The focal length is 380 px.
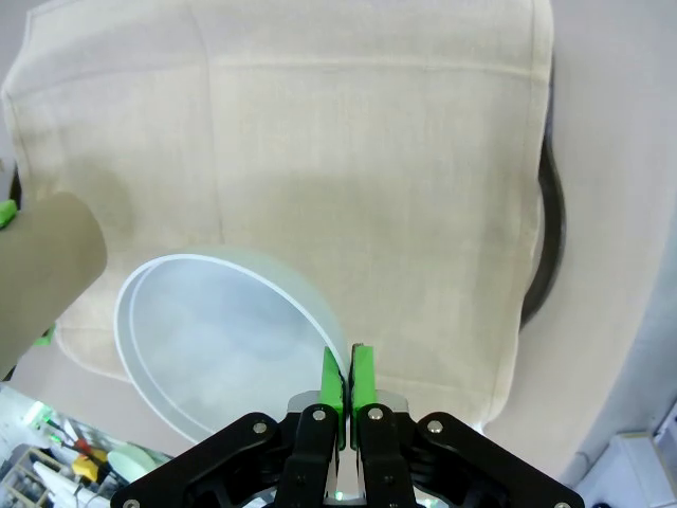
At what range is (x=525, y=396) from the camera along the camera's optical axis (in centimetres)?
27.7

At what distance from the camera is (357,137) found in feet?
0.698

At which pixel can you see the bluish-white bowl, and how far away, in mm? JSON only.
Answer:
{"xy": [212, 339], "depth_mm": 176}

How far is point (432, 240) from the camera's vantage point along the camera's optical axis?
0.754 ft

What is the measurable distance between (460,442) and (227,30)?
0.751 ft

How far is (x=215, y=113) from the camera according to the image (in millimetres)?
218

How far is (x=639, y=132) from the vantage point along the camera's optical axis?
0.183 m

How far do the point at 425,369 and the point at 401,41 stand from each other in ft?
0.696

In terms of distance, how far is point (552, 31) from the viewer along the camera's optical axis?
0.512 ft

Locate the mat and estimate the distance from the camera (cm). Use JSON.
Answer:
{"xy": [370, 159], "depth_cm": 21.6}

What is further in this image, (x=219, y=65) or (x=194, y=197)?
(x=194, y=197)

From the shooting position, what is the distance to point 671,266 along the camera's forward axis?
1.074 meters

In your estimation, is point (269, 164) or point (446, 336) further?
point (446, 336)

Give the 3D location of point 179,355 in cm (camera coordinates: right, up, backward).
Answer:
(-8.0, -4.7, -17.5)

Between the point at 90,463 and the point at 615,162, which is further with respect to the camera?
the point at 90,463

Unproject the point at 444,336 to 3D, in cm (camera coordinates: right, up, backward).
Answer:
(7.1, -5.2, -25.2)

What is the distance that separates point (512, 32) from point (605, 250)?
0.508ft

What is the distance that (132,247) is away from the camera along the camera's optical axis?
26.6cm

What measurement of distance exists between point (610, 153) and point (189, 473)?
266 mm
